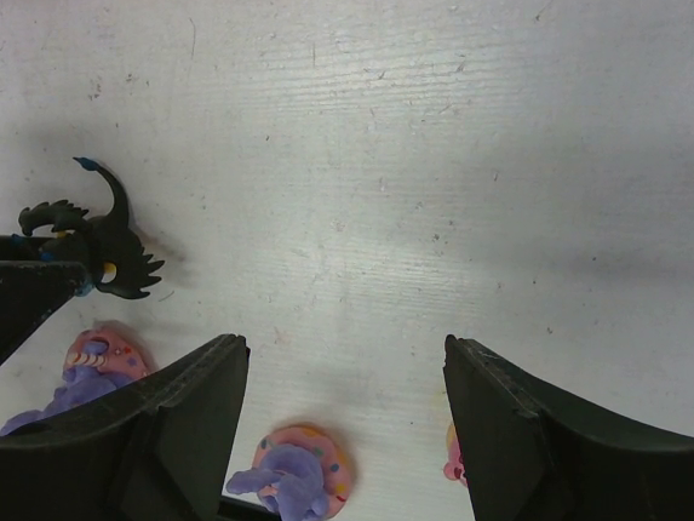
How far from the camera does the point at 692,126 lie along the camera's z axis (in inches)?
7.66

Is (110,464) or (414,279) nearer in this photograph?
(110,464)

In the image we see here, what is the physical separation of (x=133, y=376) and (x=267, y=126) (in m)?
0.178

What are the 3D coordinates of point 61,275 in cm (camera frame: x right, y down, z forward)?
(-14.2, 0.8, 23.5)

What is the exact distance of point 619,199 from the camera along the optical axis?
0.210 metres

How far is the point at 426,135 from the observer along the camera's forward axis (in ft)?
0.743

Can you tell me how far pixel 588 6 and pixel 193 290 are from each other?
0.813 ft

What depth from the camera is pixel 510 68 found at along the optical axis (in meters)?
0.209

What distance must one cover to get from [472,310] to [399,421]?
8.0 cm

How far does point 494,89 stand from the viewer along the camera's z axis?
0.213 metres

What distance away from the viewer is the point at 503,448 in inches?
3.79

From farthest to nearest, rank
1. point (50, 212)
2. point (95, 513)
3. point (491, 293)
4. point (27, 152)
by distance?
point (27, 152)
point (50, 212)
point (491, 293)
point (95, 513)

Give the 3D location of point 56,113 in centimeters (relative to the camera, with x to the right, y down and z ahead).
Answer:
(-17.6, -8.9, 28.6)

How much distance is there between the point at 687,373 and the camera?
22.0cm

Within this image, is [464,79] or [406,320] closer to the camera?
[464,79]

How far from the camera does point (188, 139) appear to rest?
264 millimetres

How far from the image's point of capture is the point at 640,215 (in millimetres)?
209

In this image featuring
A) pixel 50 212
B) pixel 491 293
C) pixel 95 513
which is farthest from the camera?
pixel 50 212

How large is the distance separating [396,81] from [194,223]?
139mm

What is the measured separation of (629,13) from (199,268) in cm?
24.6

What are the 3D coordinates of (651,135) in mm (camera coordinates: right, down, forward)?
(129, -53, 200)

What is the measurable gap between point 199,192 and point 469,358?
197 mm
